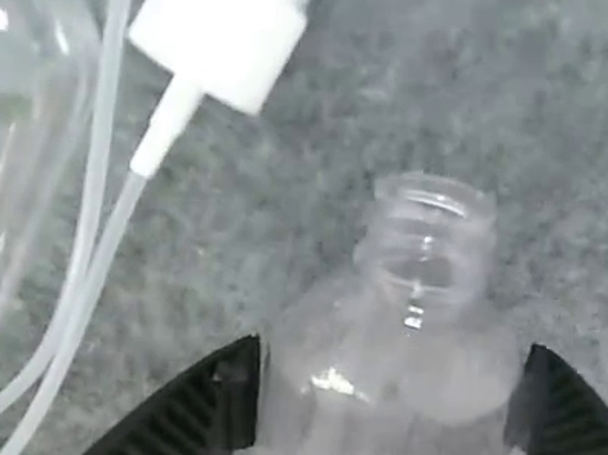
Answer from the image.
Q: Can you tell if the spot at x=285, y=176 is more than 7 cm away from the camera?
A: yes
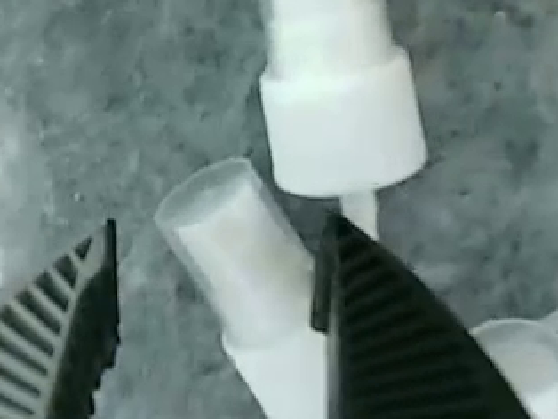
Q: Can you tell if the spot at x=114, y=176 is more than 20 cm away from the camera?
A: no
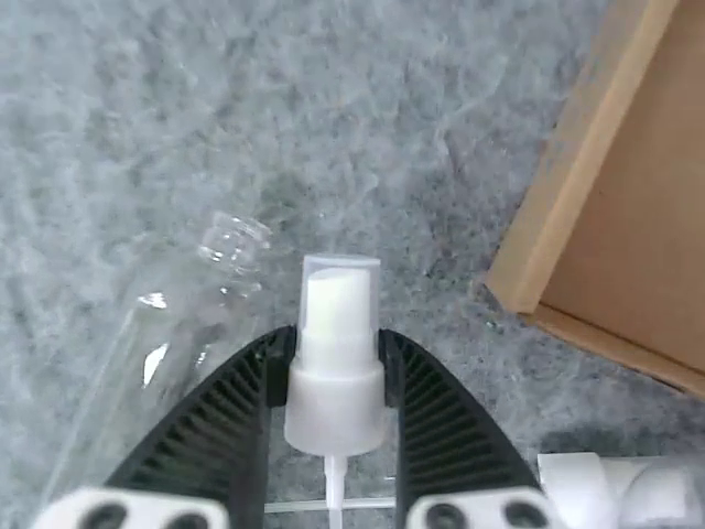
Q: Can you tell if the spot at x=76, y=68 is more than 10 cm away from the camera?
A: yes
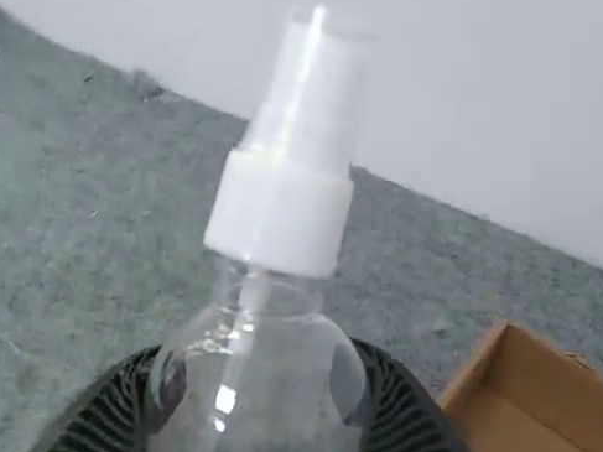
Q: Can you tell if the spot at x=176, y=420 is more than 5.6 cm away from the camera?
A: yes
